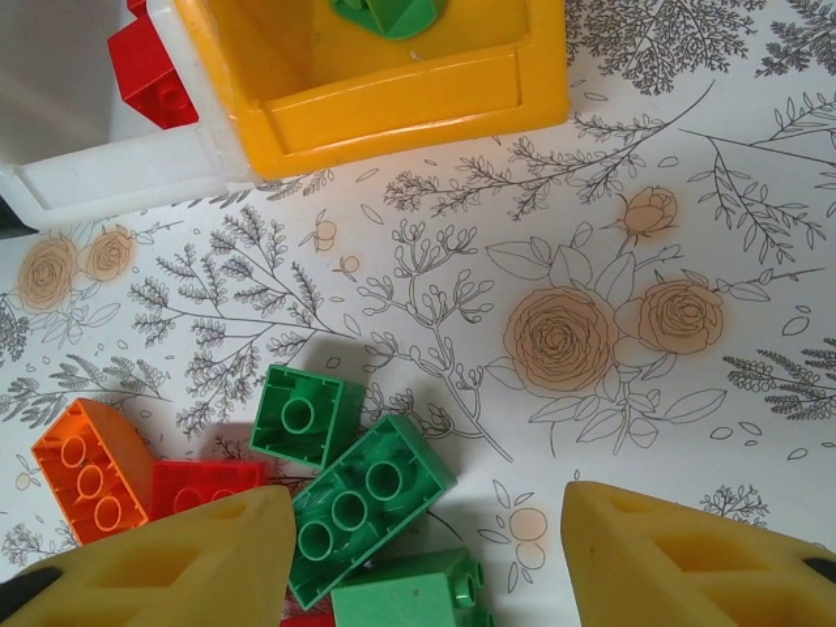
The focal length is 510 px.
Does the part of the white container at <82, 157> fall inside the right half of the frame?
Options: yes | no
no

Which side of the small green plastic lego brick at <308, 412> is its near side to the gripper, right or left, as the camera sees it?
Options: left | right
right

